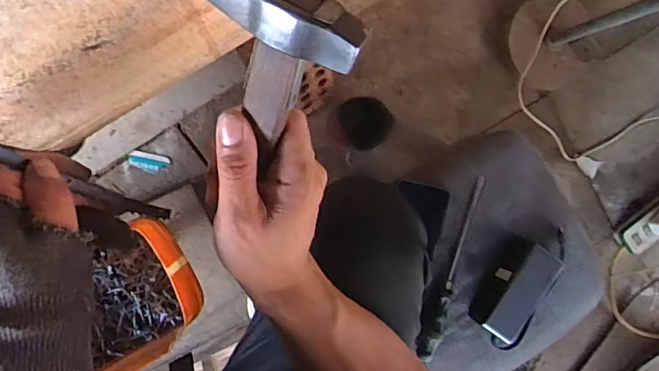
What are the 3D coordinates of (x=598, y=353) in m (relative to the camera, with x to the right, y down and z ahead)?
(0.525, 0.328, 0.953)

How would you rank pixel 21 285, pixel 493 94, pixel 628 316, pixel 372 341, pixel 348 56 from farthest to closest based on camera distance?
1. pixel 628 316
2. pixel 493 94
3. pixel 372 341
4. pixel 21 285
5. pixel 348 56

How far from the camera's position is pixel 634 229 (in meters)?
0.880

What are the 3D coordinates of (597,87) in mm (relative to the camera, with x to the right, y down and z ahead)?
(446, -163, 812)

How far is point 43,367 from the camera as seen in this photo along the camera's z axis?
0.903 feet

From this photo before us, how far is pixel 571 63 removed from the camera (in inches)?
32.78

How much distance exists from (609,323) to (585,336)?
5.2 cm

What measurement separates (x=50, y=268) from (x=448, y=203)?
481mm

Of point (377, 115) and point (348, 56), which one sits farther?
point (377, 115)

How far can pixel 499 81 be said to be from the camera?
80.8 centimetres

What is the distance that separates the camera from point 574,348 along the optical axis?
935 millimetres

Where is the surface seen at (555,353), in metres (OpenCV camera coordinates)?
(0.432, 0.322, 0.933)

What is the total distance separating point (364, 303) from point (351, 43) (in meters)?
0.293

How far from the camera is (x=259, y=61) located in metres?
0.257

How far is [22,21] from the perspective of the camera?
274mm

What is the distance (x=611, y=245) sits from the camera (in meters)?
0.915

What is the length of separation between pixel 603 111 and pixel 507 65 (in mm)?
179

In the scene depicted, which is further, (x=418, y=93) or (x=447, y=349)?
(x=418, y=93)

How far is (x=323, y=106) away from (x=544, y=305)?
45.1cm

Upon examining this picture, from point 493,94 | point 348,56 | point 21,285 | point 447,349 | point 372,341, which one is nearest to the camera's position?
point 348,56

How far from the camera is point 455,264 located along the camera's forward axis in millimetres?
649

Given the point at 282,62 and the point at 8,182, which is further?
the point at 8,182

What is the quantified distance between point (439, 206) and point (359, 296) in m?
0.228
